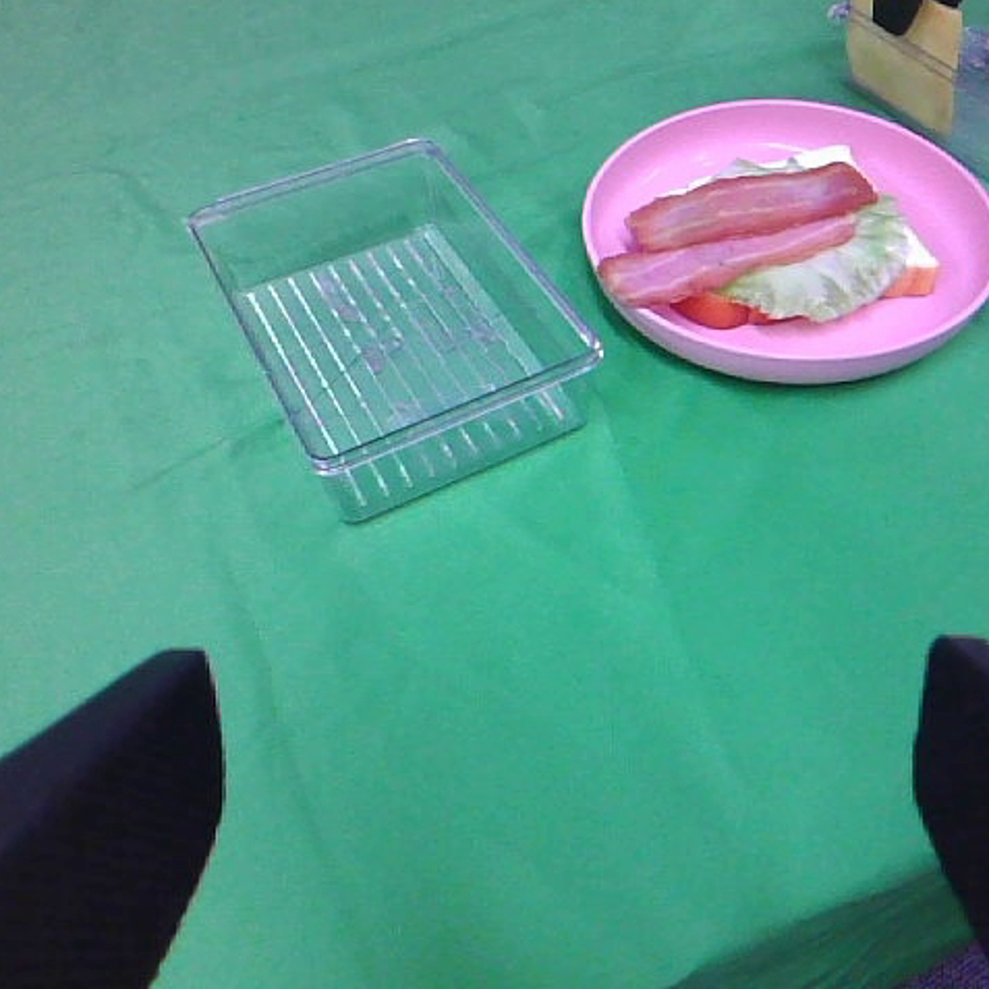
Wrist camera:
Input: Is the bacon seen at (761, 202) on the gripper's right or left side?
Output: right
Input: How far do you have to raise or lower the gripper, in its own frame, to point straight at the bacon seen at (761, 202)?
Output: 0.1 in up
Input: how far do I still have to push forward to be even with the bacon seen at (761, 202)
Output: about 17.1 in
